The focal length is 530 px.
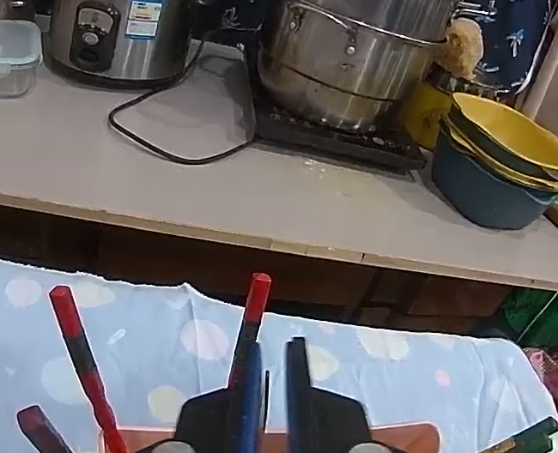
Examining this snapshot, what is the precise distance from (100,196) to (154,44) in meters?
0.320

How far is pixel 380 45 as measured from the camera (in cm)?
69.4

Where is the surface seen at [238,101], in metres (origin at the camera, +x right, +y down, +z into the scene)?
(-0.069, -0.212, 0.881)

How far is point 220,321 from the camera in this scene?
0.494 meters

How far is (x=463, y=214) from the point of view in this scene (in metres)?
0.791

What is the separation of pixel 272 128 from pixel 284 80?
7.8 centimetres

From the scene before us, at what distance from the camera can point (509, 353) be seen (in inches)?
23.33

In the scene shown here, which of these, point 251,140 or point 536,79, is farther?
point 536,79

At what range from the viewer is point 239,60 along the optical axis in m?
1.070

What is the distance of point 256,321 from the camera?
217 millimetres

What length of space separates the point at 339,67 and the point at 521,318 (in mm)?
602

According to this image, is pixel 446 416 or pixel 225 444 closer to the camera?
pixel 225 444

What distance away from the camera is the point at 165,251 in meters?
0.664

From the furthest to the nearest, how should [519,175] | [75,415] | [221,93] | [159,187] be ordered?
[221,93] → [519,175] → [159,187] → [75,415]

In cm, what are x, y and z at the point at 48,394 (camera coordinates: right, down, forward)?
(-17.8, 13.1, 36.8)

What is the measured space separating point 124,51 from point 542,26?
849 mm

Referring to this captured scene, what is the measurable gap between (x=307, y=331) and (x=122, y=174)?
0.942ft

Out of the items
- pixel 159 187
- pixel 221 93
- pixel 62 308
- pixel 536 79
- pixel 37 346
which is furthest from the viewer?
pixel 536 79

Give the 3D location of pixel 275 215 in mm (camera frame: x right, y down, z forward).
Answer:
(-5, -13, 637)

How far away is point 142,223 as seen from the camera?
0.560m

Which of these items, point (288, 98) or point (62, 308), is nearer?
point (62, 308)

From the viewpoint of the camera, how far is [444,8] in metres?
0.688

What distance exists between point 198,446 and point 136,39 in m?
0.750
